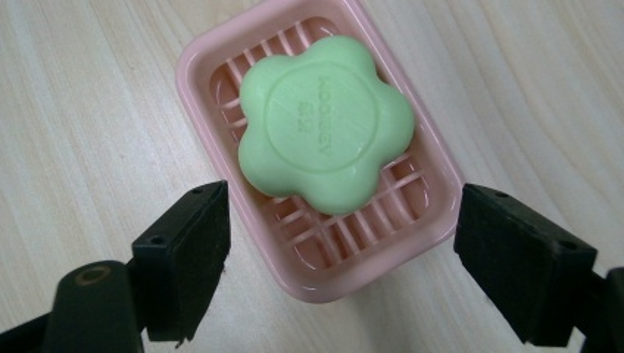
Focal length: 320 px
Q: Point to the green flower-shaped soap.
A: (324, 133)
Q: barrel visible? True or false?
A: False
